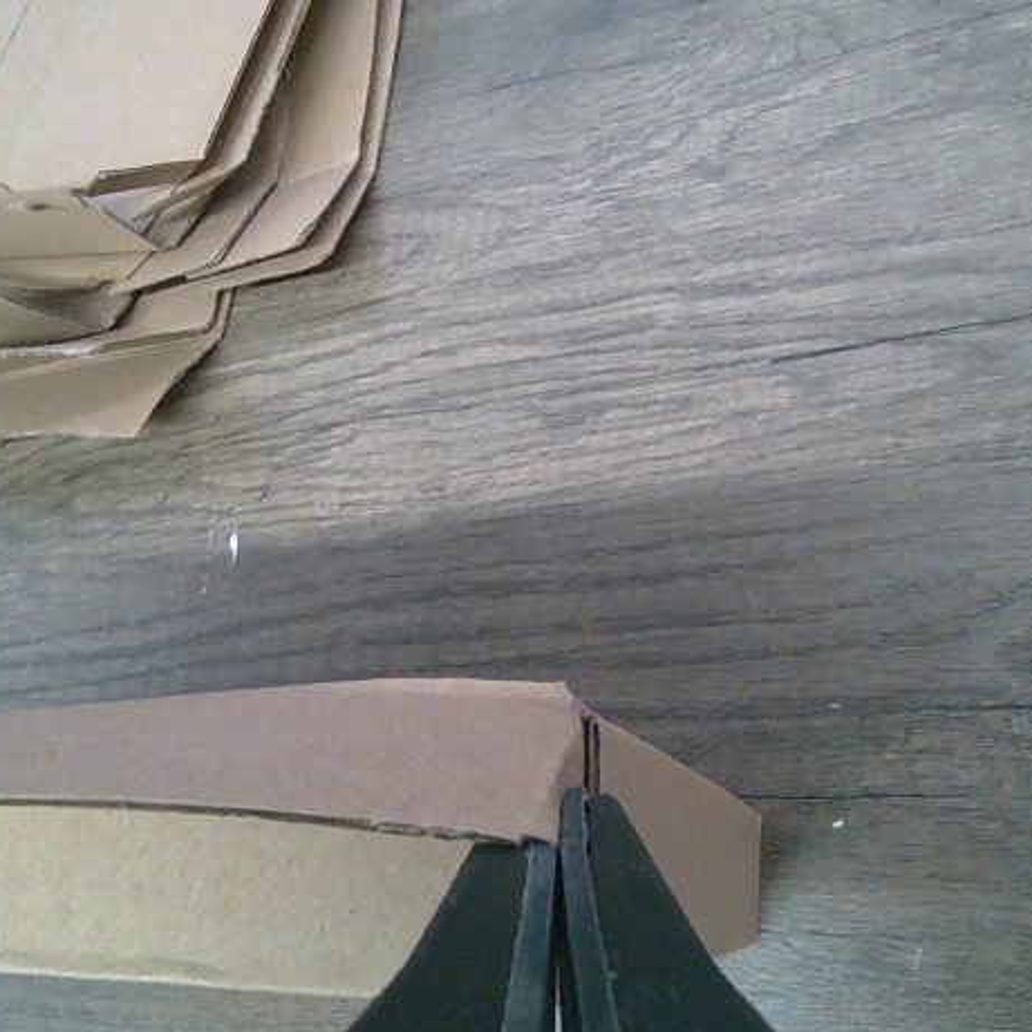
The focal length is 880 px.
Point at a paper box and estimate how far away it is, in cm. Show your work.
Location: (249, 838)
Edges: (294, 688), (294, 990)
Apparent size = 990 − 688 = 302 px
Real size ≈ 3.8 cm
Distance = focal length × real size / apparent size = 880 × 3.8 / 302 = 11.1 cm
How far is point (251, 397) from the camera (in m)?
0.325
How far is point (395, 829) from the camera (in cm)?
9.2
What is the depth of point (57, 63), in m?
0.424
